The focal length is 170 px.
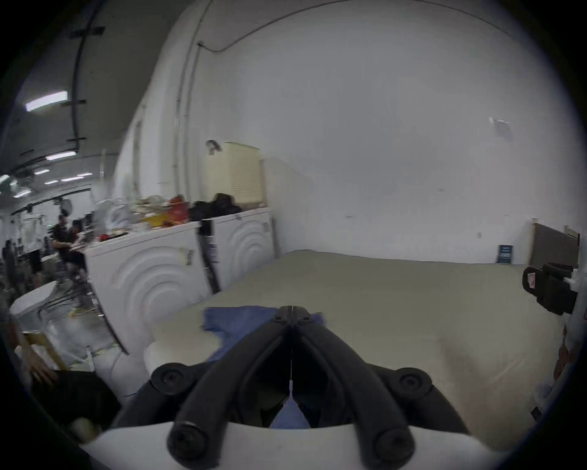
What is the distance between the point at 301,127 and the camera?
1175 mm

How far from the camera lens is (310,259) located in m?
1.15

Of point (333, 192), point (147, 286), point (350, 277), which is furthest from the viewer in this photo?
point (333, 192)

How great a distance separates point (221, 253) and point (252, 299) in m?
0.35

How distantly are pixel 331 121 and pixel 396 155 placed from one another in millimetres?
522

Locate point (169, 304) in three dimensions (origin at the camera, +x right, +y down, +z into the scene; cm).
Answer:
(-56.9, 31.5, 62.2)

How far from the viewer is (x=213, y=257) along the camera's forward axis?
903mm

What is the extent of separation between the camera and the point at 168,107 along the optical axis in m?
1.14

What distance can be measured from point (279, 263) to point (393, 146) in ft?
3.56

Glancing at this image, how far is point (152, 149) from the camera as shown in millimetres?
1149

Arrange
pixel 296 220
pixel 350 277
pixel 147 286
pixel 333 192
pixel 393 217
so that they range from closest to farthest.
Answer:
1. pixel 147 286
2. pixel 350 277
3. pixel 393 217
4. pixel 333 192
5. pixel 296 220

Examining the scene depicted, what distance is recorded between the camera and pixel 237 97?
4.487 feet

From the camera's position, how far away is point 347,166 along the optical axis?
110.3 cm

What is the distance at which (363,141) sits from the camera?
100.7 centimetres

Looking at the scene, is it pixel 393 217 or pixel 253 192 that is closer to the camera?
pixel 393 217

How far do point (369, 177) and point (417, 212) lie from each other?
0.40 metres

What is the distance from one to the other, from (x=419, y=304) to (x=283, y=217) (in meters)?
1.16

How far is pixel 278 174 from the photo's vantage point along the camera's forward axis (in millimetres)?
1371

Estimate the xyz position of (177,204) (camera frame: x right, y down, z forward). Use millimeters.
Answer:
(-574, -156, 725)

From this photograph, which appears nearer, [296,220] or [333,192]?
[333,192]

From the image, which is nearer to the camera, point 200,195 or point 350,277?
point 350,277

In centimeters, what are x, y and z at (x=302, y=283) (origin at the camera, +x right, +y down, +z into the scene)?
(4.0, 23.3, 82.5)

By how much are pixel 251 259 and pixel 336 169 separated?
855 millimetres
